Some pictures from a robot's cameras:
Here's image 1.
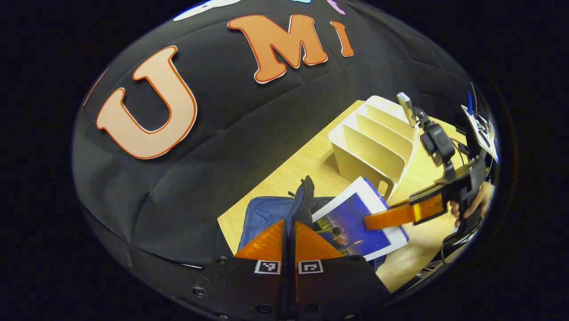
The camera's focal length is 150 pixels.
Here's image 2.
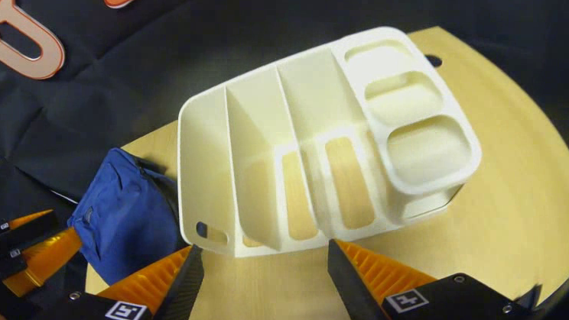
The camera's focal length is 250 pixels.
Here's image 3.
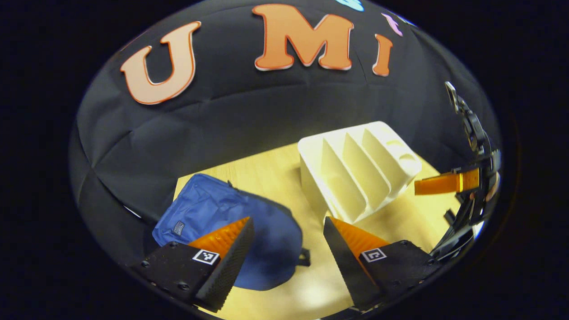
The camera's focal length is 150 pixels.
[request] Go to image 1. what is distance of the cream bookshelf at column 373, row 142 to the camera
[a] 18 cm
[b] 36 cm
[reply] [b]
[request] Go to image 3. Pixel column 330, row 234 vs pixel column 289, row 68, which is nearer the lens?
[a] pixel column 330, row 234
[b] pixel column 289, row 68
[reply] [a]
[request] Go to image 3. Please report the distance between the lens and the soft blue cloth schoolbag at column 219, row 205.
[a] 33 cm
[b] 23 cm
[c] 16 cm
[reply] [a]
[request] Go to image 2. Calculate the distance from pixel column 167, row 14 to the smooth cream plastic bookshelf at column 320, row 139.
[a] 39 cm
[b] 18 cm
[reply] [a]
